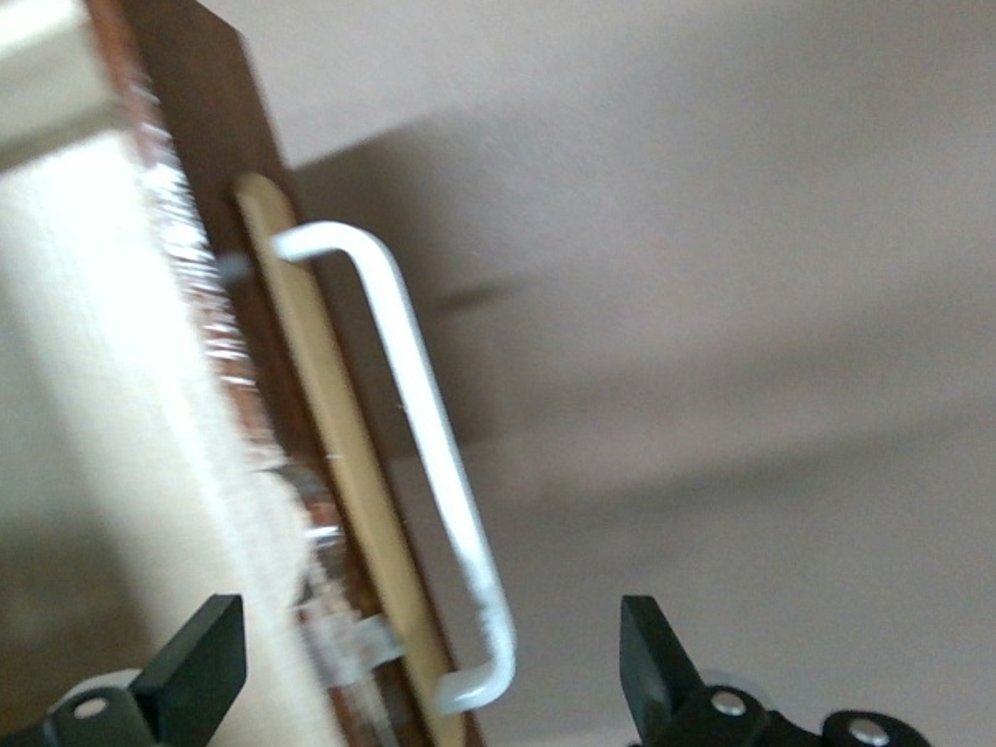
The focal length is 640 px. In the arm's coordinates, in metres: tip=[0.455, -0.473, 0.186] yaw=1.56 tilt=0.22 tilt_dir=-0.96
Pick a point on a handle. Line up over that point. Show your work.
Handle: pixel (469, 688)
Spot straight below the gripper: (517, 406)
Gap right in the image ≈ 0.003 m
Gap up in the image ≈ -0.049 m
Image right, in the arm's axes = (cos(yaw), sin(yaw)) = (cos(1.56), sin(1.56)) = (0.011, 1.000)
Image up, in the arm's axes = (-sin(yaw), cos(yaw)) = (-1.000, 0.011)
Move = gap right * image right + gap up * image up = 0.003 * (0.011, 1.000) + (-0.049) * (-1.000, 0.011) = (0.049, 0.002) m
Target = tip + move = (0.455, -0.473) + (0.049, 0.002) = (0.504, -0.471) m
Length of the move = sqrt(0.049^2 + 0.002^2) = 0.049 m
Lined up already (within 0.02 m)? 0.049 >= 0.02, so no
